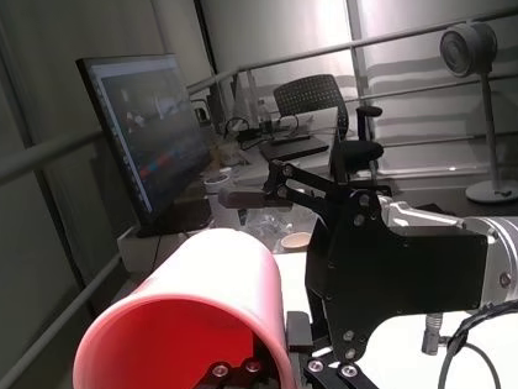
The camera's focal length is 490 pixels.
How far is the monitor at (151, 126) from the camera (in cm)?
124.0
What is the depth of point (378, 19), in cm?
305.6
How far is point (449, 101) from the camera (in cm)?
310.5
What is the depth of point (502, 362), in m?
0.46
